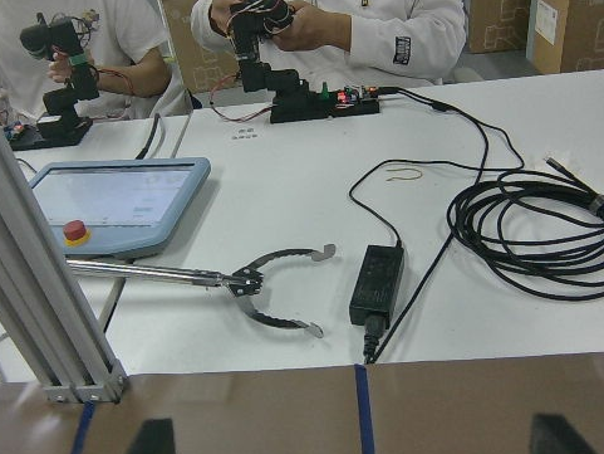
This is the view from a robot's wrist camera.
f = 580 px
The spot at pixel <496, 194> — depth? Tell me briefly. Estimated at 78.9 cm.
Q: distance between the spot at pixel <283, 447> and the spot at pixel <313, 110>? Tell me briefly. Looks like 69.8 cm.
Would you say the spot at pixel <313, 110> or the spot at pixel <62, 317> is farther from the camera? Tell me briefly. The spot at pixel <313, 110> is further away.
